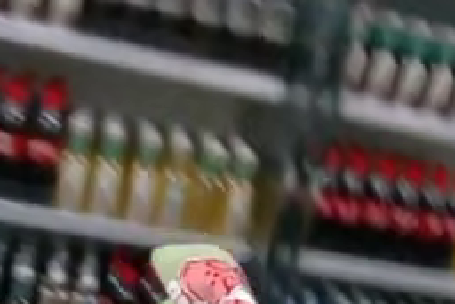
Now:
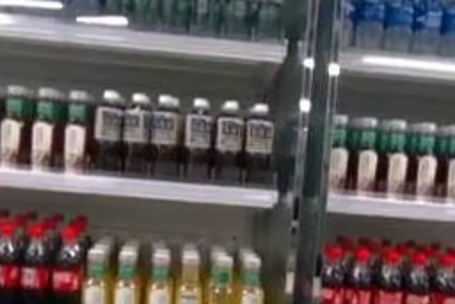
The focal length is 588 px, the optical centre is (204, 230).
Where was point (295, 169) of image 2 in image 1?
[309, 63]
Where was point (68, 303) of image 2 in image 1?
[43, 176]
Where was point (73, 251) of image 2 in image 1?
[53, 119]
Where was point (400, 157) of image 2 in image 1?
[417, 66]
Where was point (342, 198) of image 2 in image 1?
[350, 101]
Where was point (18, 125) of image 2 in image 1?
out of view
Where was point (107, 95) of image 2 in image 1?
out of view
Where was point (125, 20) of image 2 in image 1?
out of view
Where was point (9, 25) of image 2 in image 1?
out of view
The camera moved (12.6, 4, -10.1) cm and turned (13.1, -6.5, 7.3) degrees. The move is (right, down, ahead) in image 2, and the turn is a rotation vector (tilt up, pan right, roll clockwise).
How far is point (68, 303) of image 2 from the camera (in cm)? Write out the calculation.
In image 1: (43, 176)
Lens distortion: small
Corrected for the turn = (43, 176) rotated by (-13.1, 6.5, -7.3) degrees = (115, 327)
Parallax in x = 115 − 68 = 47 px
Pixels from centre = 115 − 204 = -89 px
Depth = (focal length × move right − pixels from centre × move ahead) ÷ parallax = (588 × 12.6 − (-89) × (-10.1)) ÷ 47 = (7408.8 − 898.9) ÷ 47 = 6509.9 ÷ 47 = 138.5 cm
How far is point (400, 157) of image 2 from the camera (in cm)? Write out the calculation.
In image 1: (417, 66)
Lens distortion: small
Corrected for the turn = (417, 66) rotated by (-13.1, 6.5, -7.3) degrees = (470, 170)
Parallax in x = 470 − 400 = 70 px
Pixels from centre = 470 − 204 = 266 px
Depth = (focal length × move right − pixels from centre × move ahead) ÷ parallax = (588 × 12.6 − 266 × (-10.1)) ÷ 70 = (7408.8 − (-2686.6)) ÷ 70 = 10095.4 ÷ 70 = 144.2 cm
